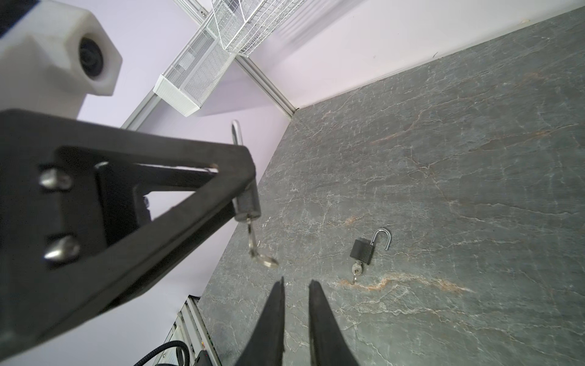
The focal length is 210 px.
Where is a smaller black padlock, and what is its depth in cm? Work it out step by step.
Location: (362, 250)
Opposite edges: (359, 260), (366, 240)
Size in pixels = √((366 - 359)² + (260 - 240)²) = 21 px
Physical size ≈ 3.2 cm
Depth = focal length × physical size / size in pixels = 210 × 3.2 / 21 = 32.0 cm
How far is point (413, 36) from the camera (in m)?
0.452
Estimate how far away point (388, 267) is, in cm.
29.7
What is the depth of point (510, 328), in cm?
19.5
